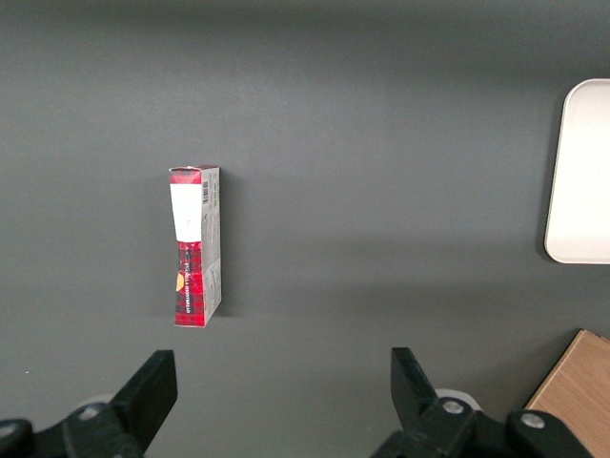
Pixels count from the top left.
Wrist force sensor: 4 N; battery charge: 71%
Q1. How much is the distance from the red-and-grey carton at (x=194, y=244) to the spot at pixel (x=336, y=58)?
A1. 312 mm

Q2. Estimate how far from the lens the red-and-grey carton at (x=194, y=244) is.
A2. 452 mm

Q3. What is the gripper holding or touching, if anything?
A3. The gripper isn't holding anything.

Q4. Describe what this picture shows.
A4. A narrow red and white box lies on a plain grey surface, with part of a pale rounded tray and a wooden corner at the right and two black gripper fingers at the bottom.

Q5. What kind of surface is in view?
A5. A plain, dark grey surface

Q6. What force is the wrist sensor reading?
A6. The wrist force sensor reads 4 N.

